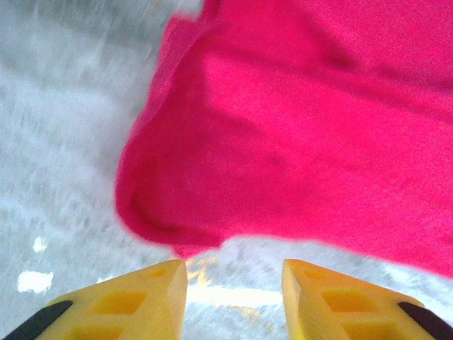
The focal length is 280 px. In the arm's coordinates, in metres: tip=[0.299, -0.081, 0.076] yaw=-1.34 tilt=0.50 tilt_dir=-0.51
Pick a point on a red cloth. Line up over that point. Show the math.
Red cloth: at (294, 120)
Going straight down, the gripper lands at: (201, 235)
Gap right in the picture ≈ 0.049 m
Gap up in the picture ≈ 0.056 m
Picture right, in the arm's axes = (cos(yaw), sin(yaw)) = (cos(-1.34), sin(-1.34)) = (0.229, -0.973)
Picture up, in the arm's axes = (-sin(yaw), cos(yaw)) = (0.973, 0.229)
Move = gap right * picture right + gap up * picture up = 0.049 * (0.229, -0.973) + 0.056 * (0.973, 0.229) = (0.066, -0.035) m
New position = tip + move = (0.299, -0.081) + (0.066, -0.035) = (0.365, -0.116) m
Length of the move = sqrt(0.066^2 + (-0.035)^2) = 0.075 m
Lined up before the move (within 0.02 m)? 0.075 >= 0.02, so no
